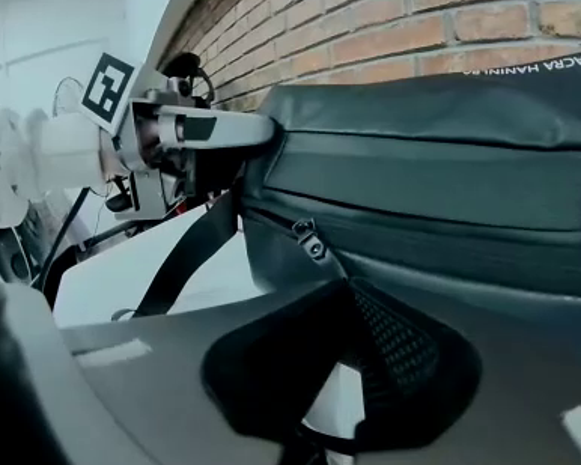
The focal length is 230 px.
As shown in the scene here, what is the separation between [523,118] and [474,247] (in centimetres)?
6.5

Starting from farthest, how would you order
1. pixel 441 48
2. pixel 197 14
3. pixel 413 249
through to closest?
pixel 197 14
pixel 441 48
pixel 413 249

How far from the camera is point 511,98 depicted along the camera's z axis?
0.06 meters

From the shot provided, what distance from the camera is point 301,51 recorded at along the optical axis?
1.324 feet

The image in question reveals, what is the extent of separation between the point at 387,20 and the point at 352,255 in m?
0.38

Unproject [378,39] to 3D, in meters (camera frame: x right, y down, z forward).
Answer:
(0.131, -0.316, 0.266)

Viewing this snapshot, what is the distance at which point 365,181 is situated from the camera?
121 mm

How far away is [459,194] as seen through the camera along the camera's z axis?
0.271ft

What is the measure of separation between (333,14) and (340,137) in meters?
0.38

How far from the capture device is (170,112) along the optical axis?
0.17 meters

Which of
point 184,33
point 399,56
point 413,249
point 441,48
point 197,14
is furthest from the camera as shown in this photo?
point 184,33

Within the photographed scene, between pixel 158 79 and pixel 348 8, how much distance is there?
349 millimetres

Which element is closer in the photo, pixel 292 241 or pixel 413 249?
pixel 413 249

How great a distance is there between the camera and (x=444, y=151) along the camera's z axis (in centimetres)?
8.8

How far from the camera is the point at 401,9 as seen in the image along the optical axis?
0.21m

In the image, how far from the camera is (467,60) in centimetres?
18.7

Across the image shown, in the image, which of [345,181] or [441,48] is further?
[441,48]

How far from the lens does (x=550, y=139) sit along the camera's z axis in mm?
48

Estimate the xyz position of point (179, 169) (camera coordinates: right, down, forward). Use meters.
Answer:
(-0.119, -0.061, 0.235)

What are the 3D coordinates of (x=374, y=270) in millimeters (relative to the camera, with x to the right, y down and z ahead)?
(47, 23, 129)

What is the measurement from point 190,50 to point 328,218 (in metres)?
1.22

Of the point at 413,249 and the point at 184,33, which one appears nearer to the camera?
the point at 413,249

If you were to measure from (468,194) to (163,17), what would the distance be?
3.967 ft
